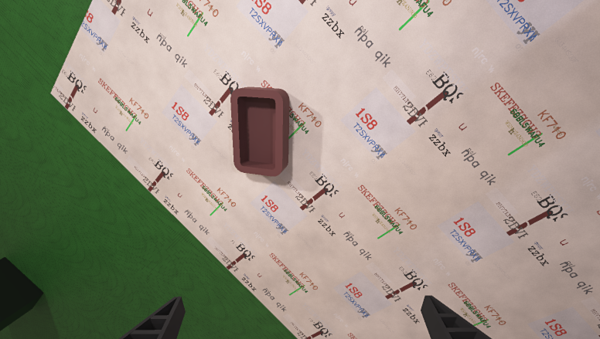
> Work out whether pixel (293, 14) or the tray seen at (260, 130) is the more distant one.
the tray seen at (260, 130)
> What's the depth to pixel (482, 50)? Round it.
10 in
> From where this photo was taken, how far away is pixel (581, 135)? Round it.
10 in
